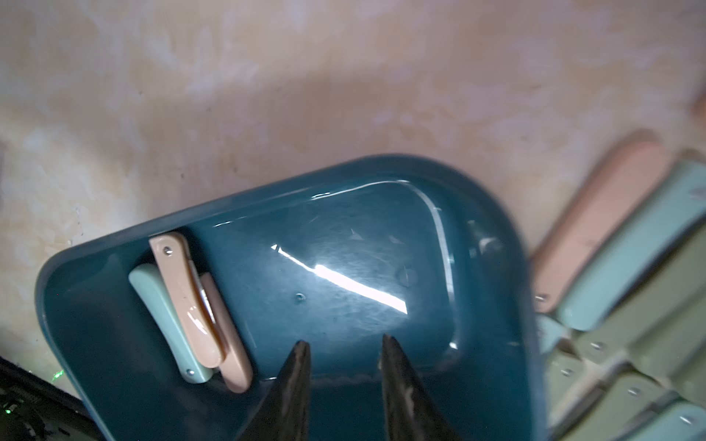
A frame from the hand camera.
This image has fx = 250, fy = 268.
range to the storage box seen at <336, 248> from gripper tips	0.08 m
end effector lateral offset to the pink fruit knife seen at <183, 297>	left by 0.11 m
the mint fruit knife seen at <164, 316> sideways correction	left by 0.13 m
the mint fruit knife seen at <164, 316> approach depth from the fingertips	0.06 m
gripper advance needed to reach the pink fruit knife seen at <183, 297>	0.06 m
